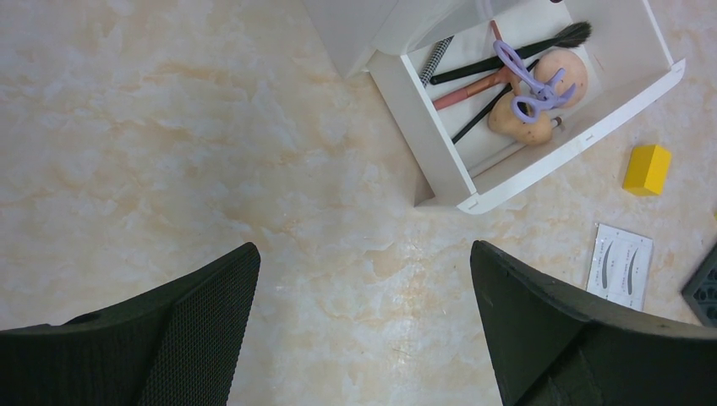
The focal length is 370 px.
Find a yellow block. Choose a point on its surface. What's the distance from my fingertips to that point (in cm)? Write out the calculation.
Where the fingertips would meet: pixel (364, 250), depth ≈ 14.9 cm
Yellow block: pixel (650, 158), depth ≈ 38.6 cm
Forward = object depth - fingertip depth = 38.6 - 14.9 = 23.7 cm
Right of the fingertips ≈ 30.6 cm
Down from the fingertips ≈ -6.7 cm
Total distance = sqrt(forward^2 + right^2 + down^2) = sqrt(23.7^2 + 30.6^2 + (-6.7)^2) = 39.3 cm
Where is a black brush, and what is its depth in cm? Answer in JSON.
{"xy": [573, 35], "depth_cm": 35.2}
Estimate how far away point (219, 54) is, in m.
0.292
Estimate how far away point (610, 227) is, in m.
0.397
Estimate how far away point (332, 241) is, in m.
0.314
